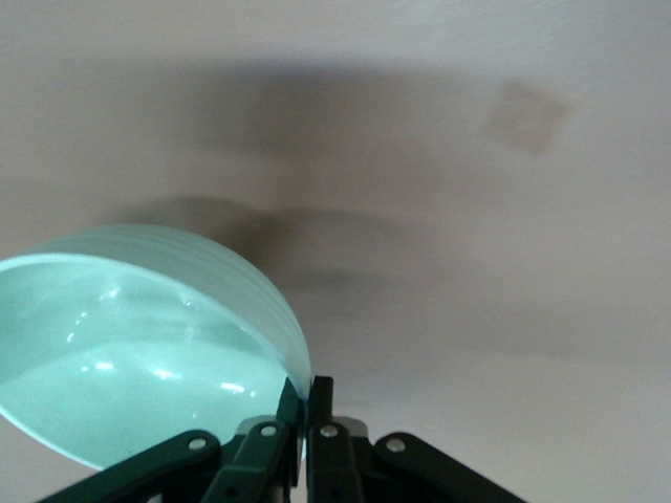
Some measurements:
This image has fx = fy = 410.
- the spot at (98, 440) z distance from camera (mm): 177
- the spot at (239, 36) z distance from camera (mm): 163
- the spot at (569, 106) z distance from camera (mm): 163
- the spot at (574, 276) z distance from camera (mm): 199
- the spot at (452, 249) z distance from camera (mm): 198
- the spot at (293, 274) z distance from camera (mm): 213
